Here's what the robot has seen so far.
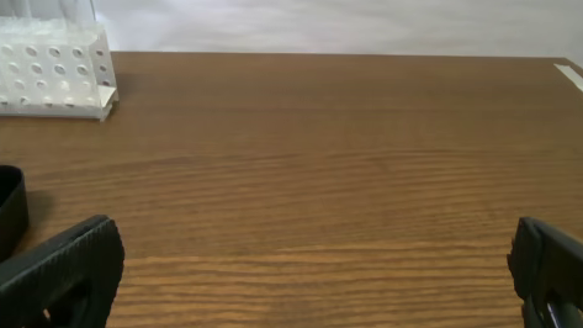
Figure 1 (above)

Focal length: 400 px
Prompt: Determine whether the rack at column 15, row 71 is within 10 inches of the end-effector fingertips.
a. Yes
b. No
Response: b

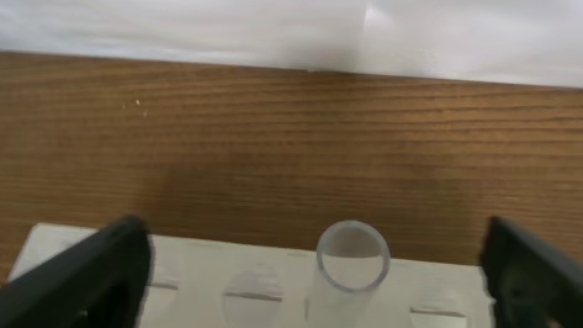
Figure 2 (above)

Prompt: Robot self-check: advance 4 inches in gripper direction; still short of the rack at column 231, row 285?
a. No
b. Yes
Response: a

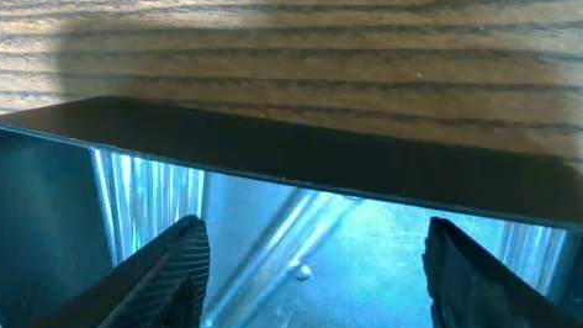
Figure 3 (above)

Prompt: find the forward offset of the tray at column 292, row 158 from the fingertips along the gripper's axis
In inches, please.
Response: 0.3 inches

